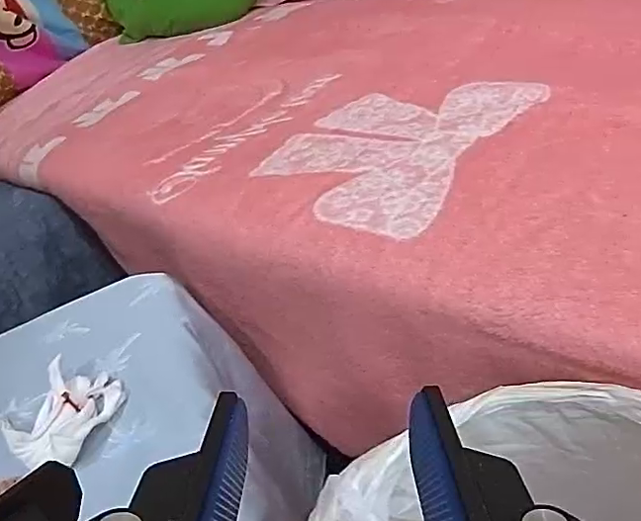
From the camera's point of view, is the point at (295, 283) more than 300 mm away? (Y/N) Y
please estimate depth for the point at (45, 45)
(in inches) 44.4 in
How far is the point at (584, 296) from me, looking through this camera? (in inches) 13.9 in
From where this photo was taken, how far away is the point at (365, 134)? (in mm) 596 mm
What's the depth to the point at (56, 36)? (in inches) 45.0 in
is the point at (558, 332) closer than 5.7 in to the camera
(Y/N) N
